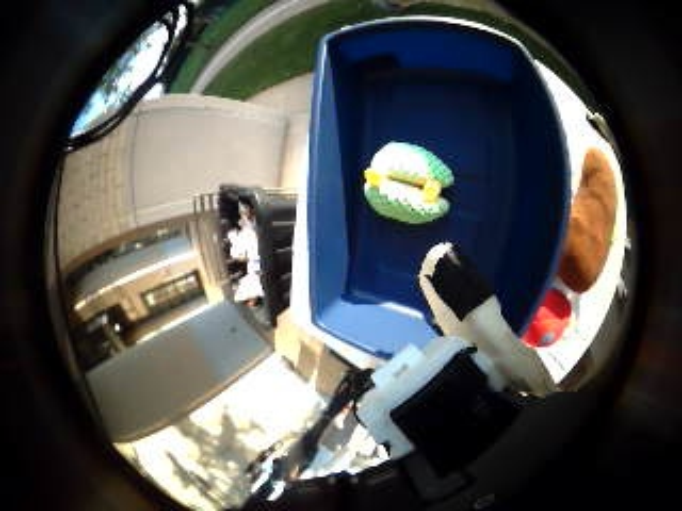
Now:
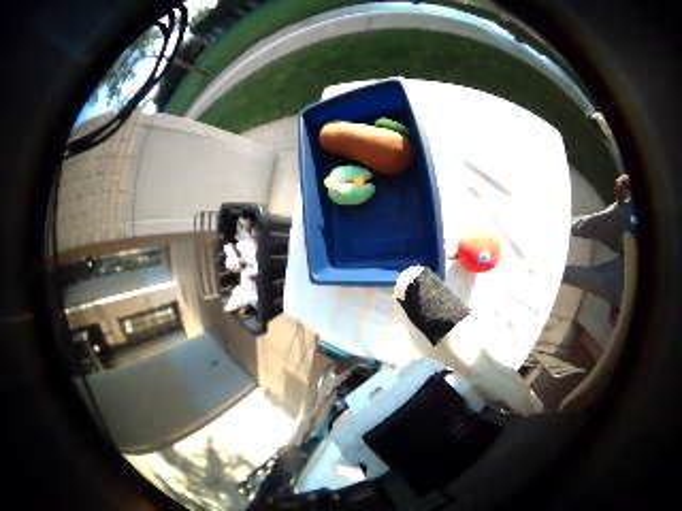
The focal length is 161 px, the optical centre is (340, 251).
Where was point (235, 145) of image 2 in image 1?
[240, 114]
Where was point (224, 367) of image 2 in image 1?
[242, 333]
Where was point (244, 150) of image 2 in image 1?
[250, 117]
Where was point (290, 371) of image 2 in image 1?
[305, 340]
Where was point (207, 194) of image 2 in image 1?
[211, 172]
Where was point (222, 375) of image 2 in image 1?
[240, 341]
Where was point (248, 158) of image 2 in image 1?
[255, 125]
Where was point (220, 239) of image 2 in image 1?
[223, 224]
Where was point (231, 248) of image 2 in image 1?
[234, 235]
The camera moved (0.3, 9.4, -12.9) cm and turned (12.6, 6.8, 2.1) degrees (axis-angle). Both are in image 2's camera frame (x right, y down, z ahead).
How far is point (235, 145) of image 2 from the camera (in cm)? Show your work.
In image 1: (240, 114)
Lens distortion: too large to triangulate
Depth by eye ≈ 104.5 cm
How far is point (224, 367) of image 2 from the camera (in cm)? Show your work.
In image 1: (242, 333)
Lens distortion: too large to triangulate
Depth by eye ≈ 238.6 cm
